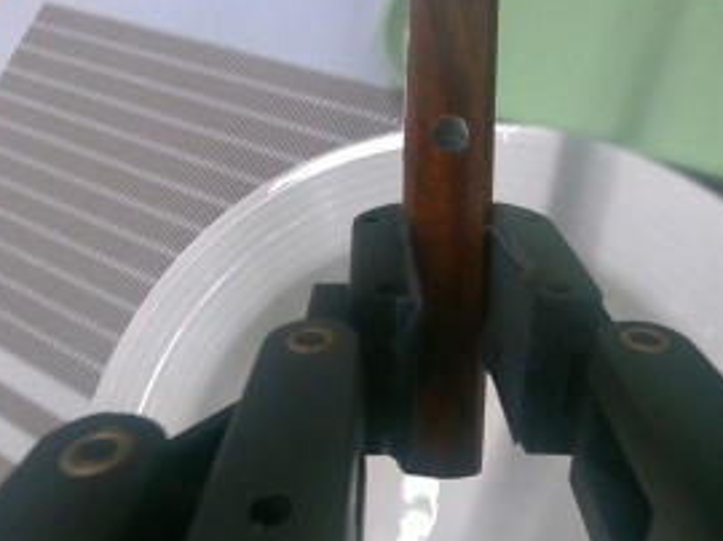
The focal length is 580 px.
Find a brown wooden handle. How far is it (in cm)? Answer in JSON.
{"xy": [451, 49], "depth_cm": 8.7}
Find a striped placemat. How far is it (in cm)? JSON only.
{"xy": [140, 121], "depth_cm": 24.3}
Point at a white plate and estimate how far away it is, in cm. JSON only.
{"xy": [692, 274], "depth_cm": 14.2}
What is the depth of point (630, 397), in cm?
6.8
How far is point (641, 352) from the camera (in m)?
0.076
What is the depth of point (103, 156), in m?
0.244
